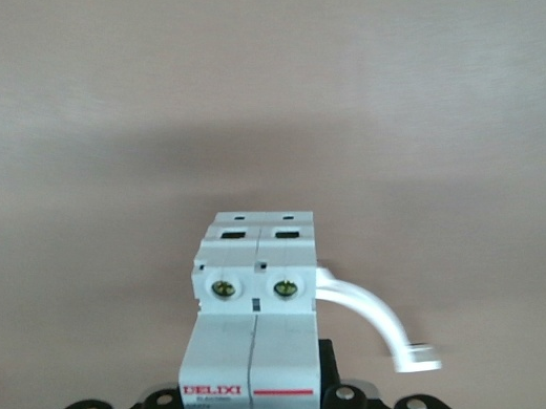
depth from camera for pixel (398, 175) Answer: 24.1 centimetres
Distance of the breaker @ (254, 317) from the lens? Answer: 12.5 centimetres
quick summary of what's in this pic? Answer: A white DELIXI two-pole breaker sits at the bottom of the frame near black gripper parts, with a curved white piece to its right and a plain beige surface behind.
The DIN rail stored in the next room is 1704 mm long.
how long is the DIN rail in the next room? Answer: It's 1704 mm long.
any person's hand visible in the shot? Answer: No, there's no hand in view.
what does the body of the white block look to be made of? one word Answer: Plastic
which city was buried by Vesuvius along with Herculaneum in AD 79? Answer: Pompeii
